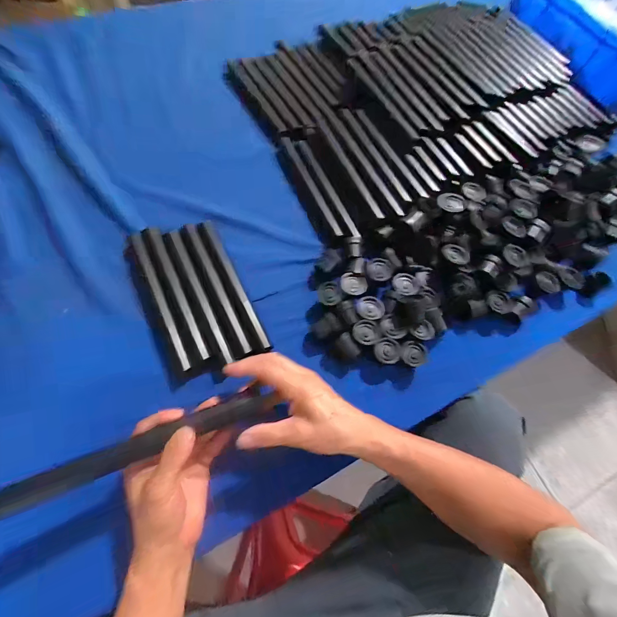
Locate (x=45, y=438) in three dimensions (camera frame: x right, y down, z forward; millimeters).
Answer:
(-302, 149, 358)

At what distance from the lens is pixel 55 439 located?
0.36 metres

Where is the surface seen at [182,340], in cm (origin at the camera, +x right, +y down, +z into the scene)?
(-16.4, 4.2, 40.6)

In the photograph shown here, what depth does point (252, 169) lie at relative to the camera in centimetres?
53.8

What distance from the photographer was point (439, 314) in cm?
43.2

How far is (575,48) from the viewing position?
610 millimetres

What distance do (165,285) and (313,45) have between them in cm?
57.5

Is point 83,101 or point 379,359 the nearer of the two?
point 379,359

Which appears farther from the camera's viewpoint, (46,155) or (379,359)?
(46,155)

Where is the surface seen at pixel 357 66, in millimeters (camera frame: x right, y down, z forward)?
(89, -436, 564)

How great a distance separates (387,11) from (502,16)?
0.26 m

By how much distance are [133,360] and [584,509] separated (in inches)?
55.41

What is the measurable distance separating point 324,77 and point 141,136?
36.3cm

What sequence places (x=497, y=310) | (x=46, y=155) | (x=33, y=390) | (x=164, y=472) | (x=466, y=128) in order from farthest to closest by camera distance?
1. (x=466, y=128)
2. (x=46, y=155)
3. (x=497, y=310)
4. (x=33, y=390)
5. (x=164, y=472)

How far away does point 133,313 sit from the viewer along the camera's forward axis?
1.373 ft

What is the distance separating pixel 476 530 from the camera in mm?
314

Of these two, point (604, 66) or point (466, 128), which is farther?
point (604, 66)

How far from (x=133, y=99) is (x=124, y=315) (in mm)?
408

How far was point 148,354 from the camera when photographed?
1.315 feet

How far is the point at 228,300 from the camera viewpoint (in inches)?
16.93

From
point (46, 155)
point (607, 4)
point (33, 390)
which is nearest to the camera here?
point (33, 390)

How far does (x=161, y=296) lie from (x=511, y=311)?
49.1 centimetres

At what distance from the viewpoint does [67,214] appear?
1.536 ft
